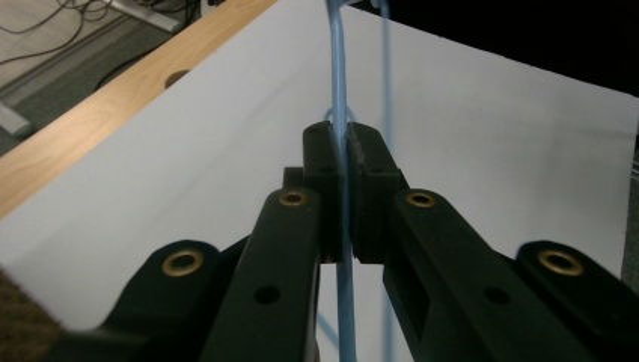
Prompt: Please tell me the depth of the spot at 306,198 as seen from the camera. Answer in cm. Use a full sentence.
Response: The distance from the camera to the spot at 306,198 is 8.1 cm.

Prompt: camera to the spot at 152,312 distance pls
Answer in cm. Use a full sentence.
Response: The depth at the spot at 152,312 is 5.2 cm.

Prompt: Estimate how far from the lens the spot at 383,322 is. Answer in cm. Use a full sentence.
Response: Along the camera's viewing axis, the spot at 383,322 is 25.7 cm out.

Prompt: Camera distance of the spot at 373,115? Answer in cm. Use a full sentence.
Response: In this image, the depth of the spot at 373,115 is roughly 37.7 cm.

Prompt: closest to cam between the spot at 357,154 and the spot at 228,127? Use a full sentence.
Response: For the spot at 357,154 versus the spot at 228,127, closer to the camera is the spot at 357,154.

